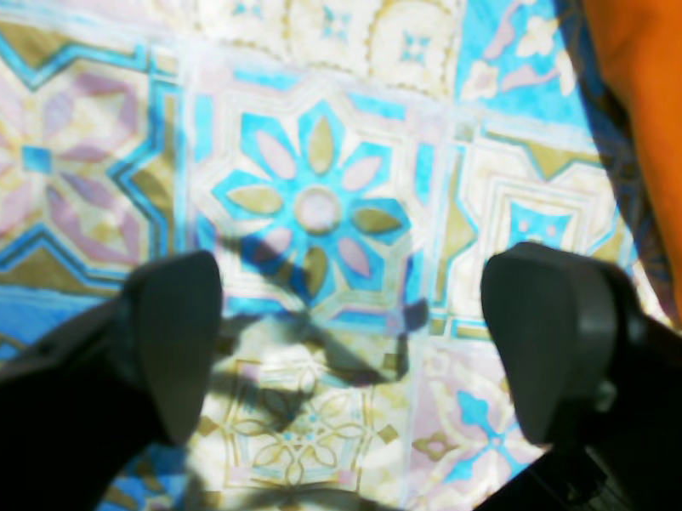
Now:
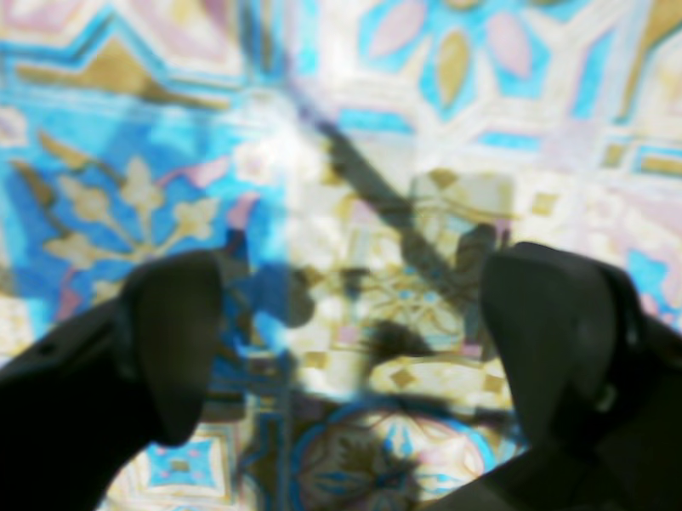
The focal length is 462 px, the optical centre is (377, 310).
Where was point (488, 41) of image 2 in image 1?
[339, 254]
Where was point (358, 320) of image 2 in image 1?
[248, 461]
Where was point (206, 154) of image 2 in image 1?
hidden
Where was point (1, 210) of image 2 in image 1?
out of view
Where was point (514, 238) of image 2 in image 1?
[372, 388]
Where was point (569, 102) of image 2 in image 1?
[400, 292]
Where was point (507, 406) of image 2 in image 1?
out of view
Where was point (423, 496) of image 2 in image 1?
out of view
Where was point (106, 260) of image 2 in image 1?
hidden
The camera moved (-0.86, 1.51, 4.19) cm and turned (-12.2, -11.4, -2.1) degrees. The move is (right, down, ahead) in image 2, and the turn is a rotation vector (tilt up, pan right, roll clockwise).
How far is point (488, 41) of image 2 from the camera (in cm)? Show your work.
Same point in image 1: (339, 254)
Lens distortion: small
Corrected for the turn = (339, 254) rotated by (12.2, 11.4, 2.1) degrees = (436, 149)
Disparity in y = 149 - 41 = 108 px
Pixels from centre = 149 - 310 = -161 px
Depth = (focal length * move down - pixels from centre * move ahead) / disparity = (462 * 1.51 - (-161) * 4.19) / 108 = (697.62 - (-674.59)) / 108 = 1372.21 / 108 = 12.7 cm
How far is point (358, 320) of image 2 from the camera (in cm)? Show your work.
Same point in image 1: (248, 461)
Lens distortion: small
Corrected for the turn = (248, 461) rotated by (12.2, 11.4, 2.1) degrees = (343, 351)
Disparity in y = 351 - 320 = 31 px
Pixels from centre = 351 - 310 = 41 px
Depth = (focal length * move down - pixels from centre * move ahead) / disparity = (462 * 1.51 - 41 * 4.19) / 31 = (697.62 - 171.79) / 31 = 525.83 / 31 = 17.0 cm
